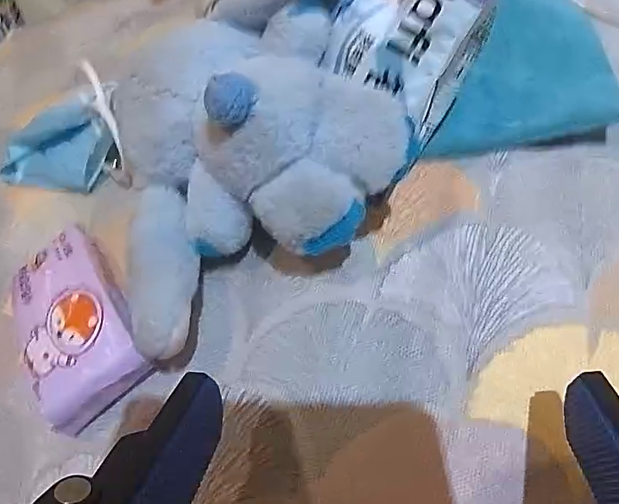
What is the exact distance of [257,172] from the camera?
0.486 feet

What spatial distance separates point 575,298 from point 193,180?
4.85 inches

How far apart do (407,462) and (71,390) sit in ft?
0.329

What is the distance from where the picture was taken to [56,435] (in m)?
0.159

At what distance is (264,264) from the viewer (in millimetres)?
178

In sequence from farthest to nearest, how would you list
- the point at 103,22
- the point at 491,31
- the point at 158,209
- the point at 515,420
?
the point at 103,22 → the point at 491,31 → the point at 158,209 → the point at 515,420

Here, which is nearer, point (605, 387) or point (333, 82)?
point (605, 387)

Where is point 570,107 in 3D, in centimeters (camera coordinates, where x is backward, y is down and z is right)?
(-17.0, -5.2, 9.3)

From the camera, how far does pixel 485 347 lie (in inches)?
5.38

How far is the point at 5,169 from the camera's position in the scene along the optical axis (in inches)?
10.62

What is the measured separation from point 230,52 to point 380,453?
0.137m

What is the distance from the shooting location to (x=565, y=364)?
0.126 metres

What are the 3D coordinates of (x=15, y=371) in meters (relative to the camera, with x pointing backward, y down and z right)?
(-0.183, 0.046, -0.116)

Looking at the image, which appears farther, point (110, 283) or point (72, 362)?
point (110, 283)

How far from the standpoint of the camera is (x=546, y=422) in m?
0.119

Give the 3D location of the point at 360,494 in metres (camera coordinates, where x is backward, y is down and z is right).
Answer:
(-0.122, 0.060, 0.011)

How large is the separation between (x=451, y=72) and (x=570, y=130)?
4.9cm

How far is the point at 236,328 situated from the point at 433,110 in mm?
93

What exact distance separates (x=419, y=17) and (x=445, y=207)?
6.2 cm

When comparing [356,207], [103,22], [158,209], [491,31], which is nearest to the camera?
[356,207]

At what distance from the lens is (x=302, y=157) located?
14.4cm

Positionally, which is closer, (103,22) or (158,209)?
(158,209)

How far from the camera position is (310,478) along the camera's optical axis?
129 mm
